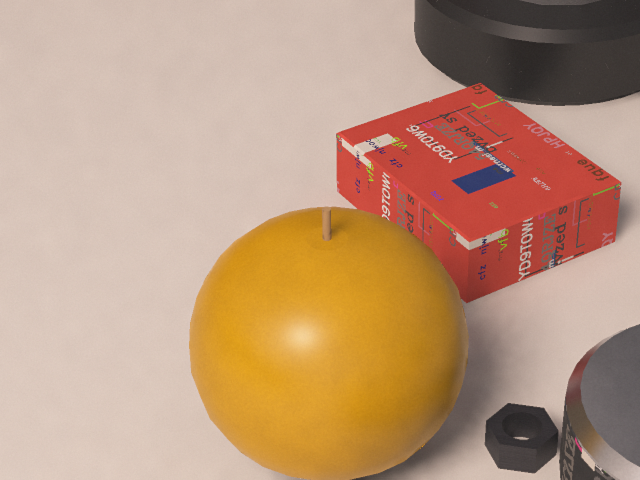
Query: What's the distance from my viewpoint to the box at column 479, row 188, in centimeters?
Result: 58.2cm
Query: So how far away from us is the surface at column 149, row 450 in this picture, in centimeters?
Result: 51.5cm
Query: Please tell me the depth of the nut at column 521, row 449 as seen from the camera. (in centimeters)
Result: 49.9cm
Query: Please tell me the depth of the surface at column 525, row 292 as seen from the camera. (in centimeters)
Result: 57.8cm
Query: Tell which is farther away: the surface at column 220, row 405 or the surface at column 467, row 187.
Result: The surface at column 467, row 187
